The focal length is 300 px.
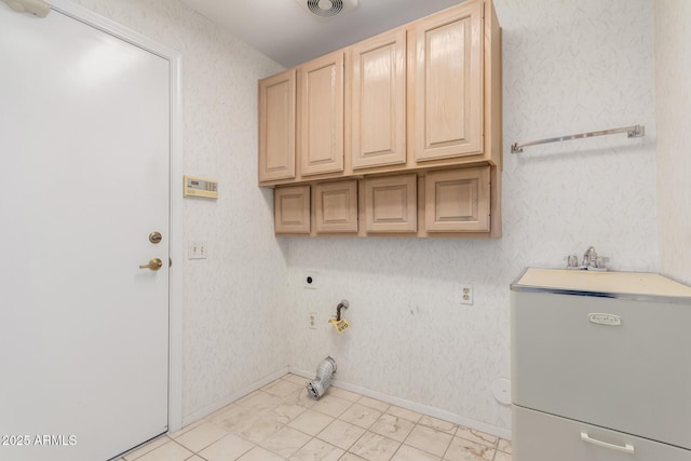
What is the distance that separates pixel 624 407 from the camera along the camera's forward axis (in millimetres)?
927

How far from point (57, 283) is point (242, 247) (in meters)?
1.02

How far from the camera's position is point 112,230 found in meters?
1.52

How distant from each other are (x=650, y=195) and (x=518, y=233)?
0.56m

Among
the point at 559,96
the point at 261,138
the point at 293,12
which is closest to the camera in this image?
the point at 559,96

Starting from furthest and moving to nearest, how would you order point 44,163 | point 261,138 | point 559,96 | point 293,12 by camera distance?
point 261,138
point 293,12
point 559,96
point 44,163

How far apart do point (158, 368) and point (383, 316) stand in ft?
4.65

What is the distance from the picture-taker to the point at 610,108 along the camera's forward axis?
4.81 feet

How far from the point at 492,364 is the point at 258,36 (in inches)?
105

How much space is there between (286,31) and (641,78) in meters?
2.03

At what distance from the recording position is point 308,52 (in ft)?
7.64

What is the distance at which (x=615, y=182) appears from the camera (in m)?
1.45

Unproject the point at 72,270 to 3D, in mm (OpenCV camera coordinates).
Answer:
(-1275, 187, 1395)

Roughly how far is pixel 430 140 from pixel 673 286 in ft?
3.63

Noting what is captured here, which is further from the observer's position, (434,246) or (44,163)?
(434,246)

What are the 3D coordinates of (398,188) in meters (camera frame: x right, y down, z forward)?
(0.33, -0.26, 1.85)

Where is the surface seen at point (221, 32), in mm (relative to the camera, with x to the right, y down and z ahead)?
(-852, -1362, 2055)

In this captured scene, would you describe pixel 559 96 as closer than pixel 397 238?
Yes

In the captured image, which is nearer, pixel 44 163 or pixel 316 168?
pixel 44 163

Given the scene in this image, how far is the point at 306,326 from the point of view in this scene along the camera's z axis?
8.12ft

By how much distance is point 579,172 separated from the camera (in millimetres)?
1527

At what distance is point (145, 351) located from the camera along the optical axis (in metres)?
1.65

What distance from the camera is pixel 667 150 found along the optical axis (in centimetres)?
123
